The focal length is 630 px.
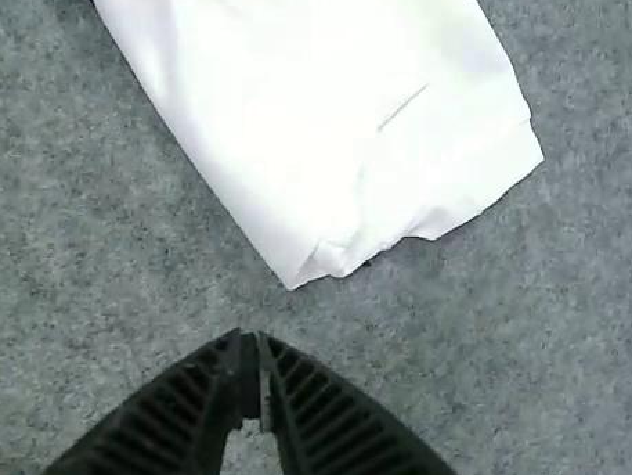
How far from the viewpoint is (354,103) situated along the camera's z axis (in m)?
0.232

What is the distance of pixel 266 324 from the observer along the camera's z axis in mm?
230

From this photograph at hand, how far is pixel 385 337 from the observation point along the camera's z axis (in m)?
0.250

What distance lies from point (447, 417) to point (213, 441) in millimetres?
180

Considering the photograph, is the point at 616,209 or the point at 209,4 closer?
the point at 209,4

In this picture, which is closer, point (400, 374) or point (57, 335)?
point (57, 335)

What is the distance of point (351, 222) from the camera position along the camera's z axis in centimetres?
22.6

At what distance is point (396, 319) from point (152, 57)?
5.22 inches

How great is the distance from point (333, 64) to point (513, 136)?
0.272 ft

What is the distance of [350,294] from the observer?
0.242 m

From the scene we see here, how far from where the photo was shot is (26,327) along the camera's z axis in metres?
0.199

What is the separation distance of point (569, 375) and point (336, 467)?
22.8 cm

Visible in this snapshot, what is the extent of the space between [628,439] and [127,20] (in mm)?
290

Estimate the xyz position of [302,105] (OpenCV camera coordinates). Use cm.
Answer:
(-0.5, -4.6, 22.4)

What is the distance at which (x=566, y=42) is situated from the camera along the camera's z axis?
26.9 centimetres

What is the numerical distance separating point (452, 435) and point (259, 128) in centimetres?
15.3

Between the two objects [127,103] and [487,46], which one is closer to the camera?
[127,103]

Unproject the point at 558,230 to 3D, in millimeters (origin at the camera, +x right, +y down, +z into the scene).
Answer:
(105, -3, 277)

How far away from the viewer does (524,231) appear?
0.270m

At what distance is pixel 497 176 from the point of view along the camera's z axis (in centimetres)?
25.7

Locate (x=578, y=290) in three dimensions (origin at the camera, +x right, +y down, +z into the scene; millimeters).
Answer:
(118, 24, 285)
